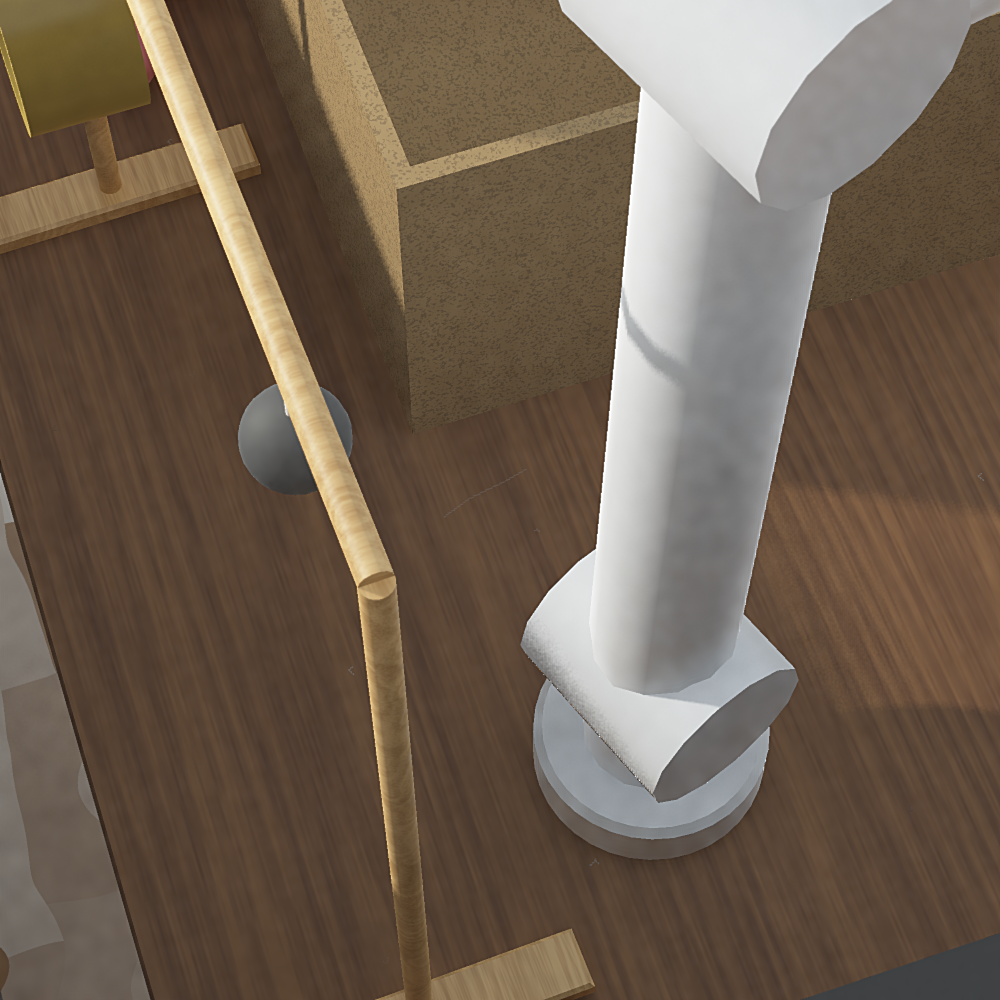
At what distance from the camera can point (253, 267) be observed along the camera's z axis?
0.874 meters

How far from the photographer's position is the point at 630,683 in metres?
1.152

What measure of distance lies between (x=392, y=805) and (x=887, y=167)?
0.493 metres

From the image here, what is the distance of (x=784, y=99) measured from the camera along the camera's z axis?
74.9cm

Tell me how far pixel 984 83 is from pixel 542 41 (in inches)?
12.08

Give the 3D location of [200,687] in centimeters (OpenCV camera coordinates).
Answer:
(-14.7, 9.2, 130.9)

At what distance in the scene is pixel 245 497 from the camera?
135.9 cm

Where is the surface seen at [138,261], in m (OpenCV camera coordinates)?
(-0.194, -0.128, 1.428)

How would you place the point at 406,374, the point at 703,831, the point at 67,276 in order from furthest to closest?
the point at 67,276 → the point at 406,374 → the point at 703,831

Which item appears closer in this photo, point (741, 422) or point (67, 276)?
point (741, 422)

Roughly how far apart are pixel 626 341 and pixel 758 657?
260mm

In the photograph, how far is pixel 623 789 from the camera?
4.085 ft

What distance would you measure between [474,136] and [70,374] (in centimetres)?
25.9

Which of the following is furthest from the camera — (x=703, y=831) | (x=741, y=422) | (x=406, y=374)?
(x=406, y=374)

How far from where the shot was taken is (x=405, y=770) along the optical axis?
3.110 feet

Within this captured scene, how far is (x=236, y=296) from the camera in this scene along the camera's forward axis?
1417 millimetres

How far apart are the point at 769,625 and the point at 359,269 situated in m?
0.283

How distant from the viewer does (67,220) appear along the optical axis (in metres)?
1.427

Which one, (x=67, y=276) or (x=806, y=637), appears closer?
(x=806, y=637)

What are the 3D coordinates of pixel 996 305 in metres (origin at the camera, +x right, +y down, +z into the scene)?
(0.264, -0.103, 1.412)

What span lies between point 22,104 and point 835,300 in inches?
21.30

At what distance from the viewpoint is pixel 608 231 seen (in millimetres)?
1273
